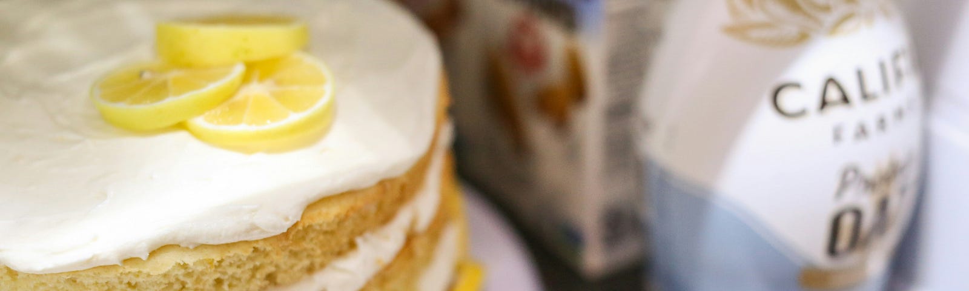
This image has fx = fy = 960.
Question: Length of the lemon slice at pixel [163, 93] (centimetres)? Use a full sentence.
Answer: Judging from the image, the lemon slice at pixel [163, 93] is about 5.2 centimetres long.

Question: Quick one: depth of the lemon slice at pixel [163, 93] (centimetres)? Use a full sentence.
Answer: The lemon slice at pixel [163, 93] sits 34.2 centimetres from the camera.

